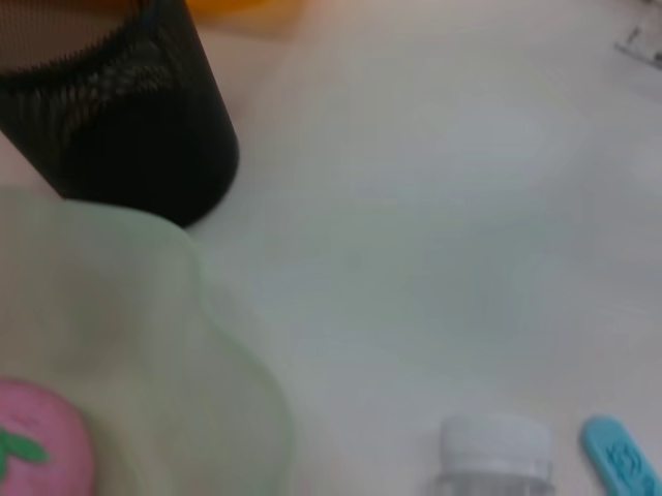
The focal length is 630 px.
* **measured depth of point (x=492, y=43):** 29.4 centimeters
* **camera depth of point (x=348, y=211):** 26.4 centimeters
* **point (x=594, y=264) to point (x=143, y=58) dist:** 17.7 centimeters
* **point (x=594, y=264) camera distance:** 24.1 centimeters
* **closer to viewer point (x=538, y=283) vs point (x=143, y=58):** point (x=143, y=58)
